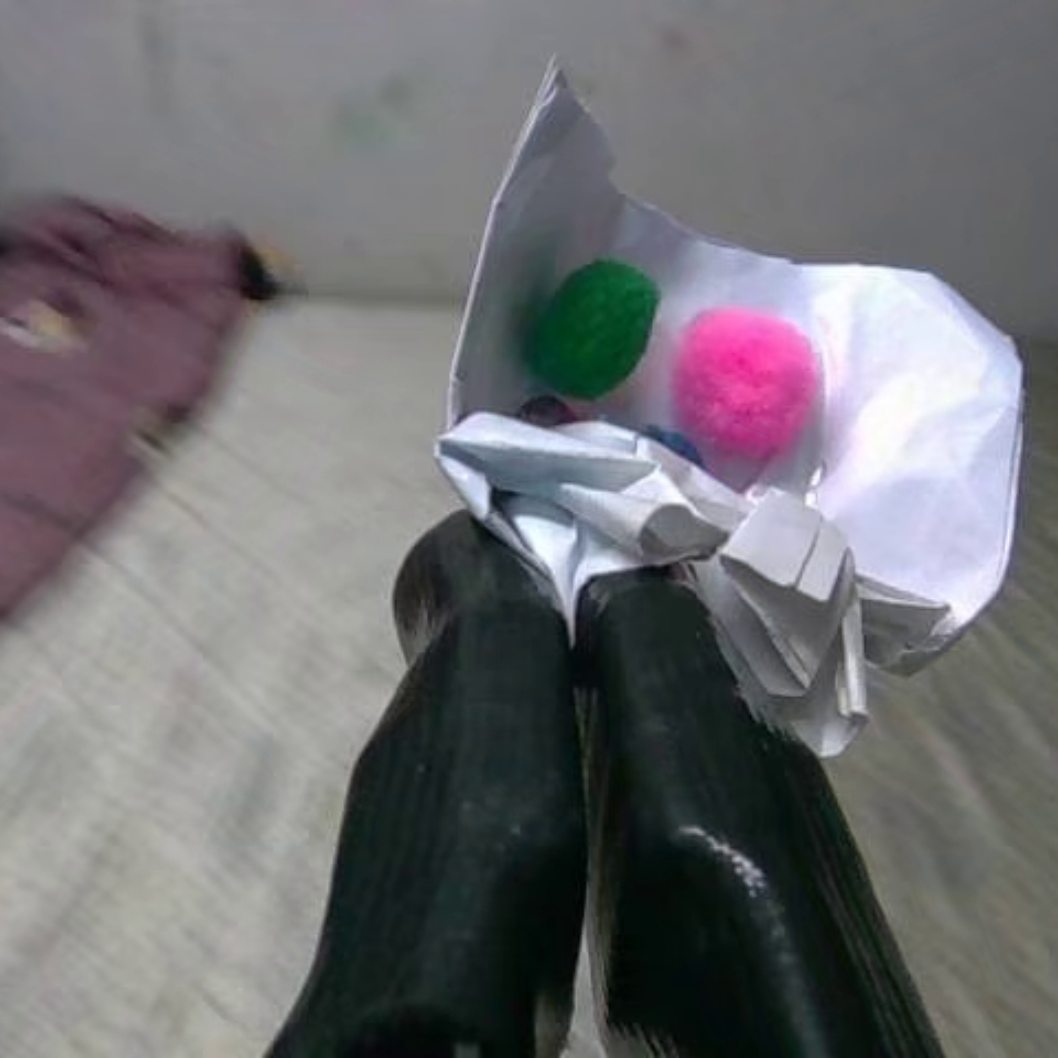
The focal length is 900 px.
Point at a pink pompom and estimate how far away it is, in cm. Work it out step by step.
Position in the image: (746, 378)
Edge pixels: (674, 361), (813, 410)
Apparent span = √((813 − 674)² + (410 − 361)²) = 147 px
Real span ≈ 2.2 cm
Depth = focal length × real span ÷ apparent span = 900 × 2.2 ÷ 147 = 13.5 cm
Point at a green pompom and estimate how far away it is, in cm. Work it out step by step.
Position in the image: (591, 325)
Edge pixels: (555, 291), (633, 369)
Apparent span = √((633 − 555)² + (369 − 291)²) = 110 px
Real span ≈ 1.6 cm
Depth = focal length × real span ÷ apparent span = 900 × 1.6 ÷ 110 = 13.1 cm
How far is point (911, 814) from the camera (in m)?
0.59
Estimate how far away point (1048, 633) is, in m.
0.77
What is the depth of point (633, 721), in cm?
6.7
